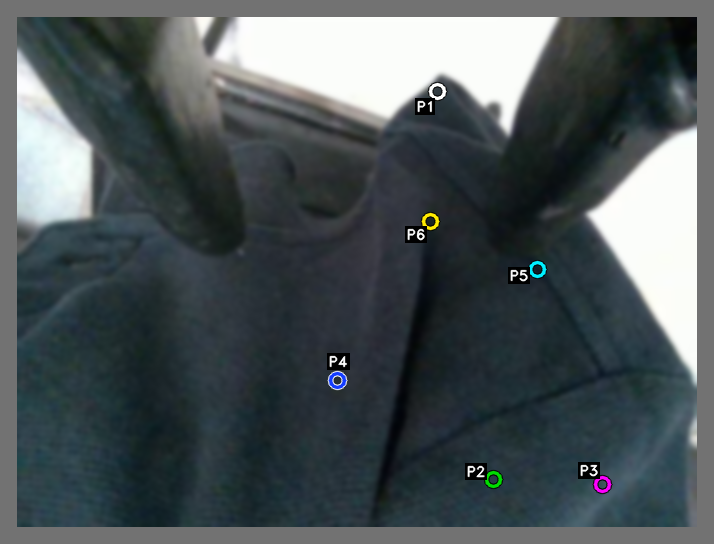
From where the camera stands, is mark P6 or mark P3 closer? mark P3
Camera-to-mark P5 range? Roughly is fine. around 10cm
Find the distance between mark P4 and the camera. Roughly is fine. around 9cm
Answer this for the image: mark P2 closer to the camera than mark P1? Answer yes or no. yes
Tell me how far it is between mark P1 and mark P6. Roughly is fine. around 8cm
